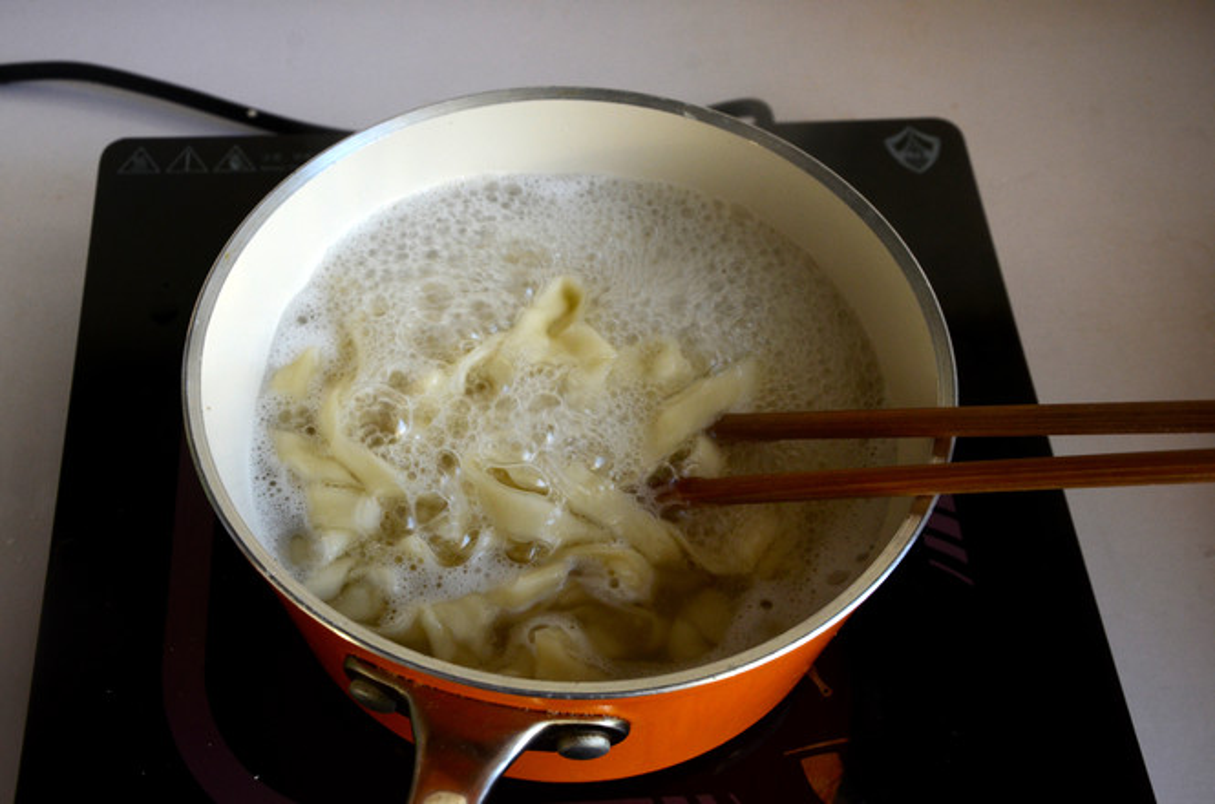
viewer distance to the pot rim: 0.35 meters.
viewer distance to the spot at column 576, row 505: 0.44 meters.
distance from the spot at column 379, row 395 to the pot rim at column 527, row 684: 0.14 meters.
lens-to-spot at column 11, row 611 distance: 0.47 meters.
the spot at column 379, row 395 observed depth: 0.46 meters.
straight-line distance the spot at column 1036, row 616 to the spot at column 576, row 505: 0.15 meters.
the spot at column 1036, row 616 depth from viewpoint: 0.46 meters.
